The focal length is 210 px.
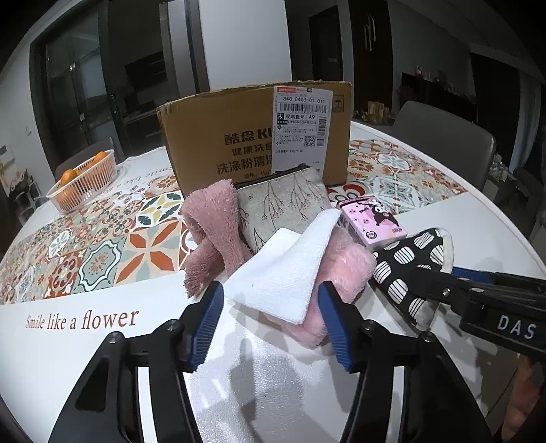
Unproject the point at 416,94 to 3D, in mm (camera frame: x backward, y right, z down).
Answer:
(-1771, 1876, -1771)

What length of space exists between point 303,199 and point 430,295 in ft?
0.442

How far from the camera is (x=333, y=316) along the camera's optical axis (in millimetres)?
90

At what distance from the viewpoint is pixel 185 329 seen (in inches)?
2.95

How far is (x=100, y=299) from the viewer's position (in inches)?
6.83

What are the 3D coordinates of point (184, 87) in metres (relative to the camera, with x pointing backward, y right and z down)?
(-1.197, -0.644, -1.084)

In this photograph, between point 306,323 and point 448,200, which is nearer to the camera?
point 306,323

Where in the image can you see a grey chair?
(443,143)

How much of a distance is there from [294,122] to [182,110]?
12.7 cm

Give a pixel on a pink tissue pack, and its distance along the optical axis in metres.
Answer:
(371, 222), 0.191 metres

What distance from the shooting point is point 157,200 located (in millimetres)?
323

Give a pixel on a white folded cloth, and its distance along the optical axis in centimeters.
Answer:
(286, 269), 12.1 centimeters

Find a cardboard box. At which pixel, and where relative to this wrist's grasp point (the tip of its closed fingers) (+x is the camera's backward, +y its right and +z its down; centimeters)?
(252, 136), offset (-9.0, -2.0, -14.4)

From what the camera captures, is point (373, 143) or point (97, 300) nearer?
point (97, 300)

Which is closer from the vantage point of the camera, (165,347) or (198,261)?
(165,347)

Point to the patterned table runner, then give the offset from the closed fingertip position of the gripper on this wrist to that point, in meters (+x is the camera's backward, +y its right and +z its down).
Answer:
[102,245], offset (-0.115, -0.259, -0.013)

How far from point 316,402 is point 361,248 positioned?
0.369 feet

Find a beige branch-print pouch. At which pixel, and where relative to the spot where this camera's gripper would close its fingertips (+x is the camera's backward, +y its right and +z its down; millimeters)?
(286, 204), offset (-54, 15, -59)

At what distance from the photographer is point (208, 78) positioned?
1091mm

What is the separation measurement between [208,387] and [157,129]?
3.566 meters

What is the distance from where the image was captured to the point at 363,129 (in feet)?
1.837

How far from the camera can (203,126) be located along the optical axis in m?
0.199

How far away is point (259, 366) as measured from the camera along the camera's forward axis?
0.128 metres
